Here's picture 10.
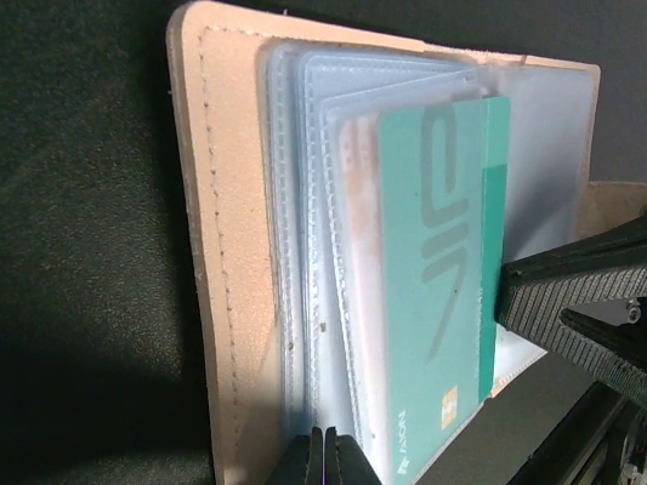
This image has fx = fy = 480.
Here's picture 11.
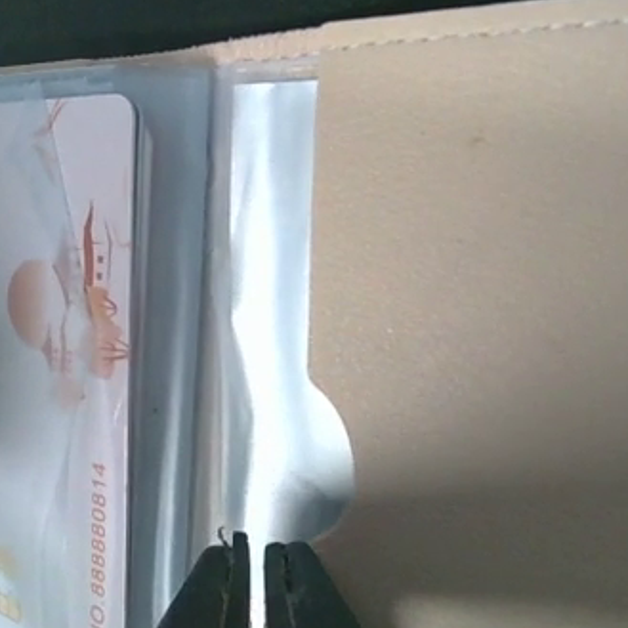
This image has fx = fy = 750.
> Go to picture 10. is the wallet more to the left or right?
Left.
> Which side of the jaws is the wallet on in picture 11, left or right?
Right.
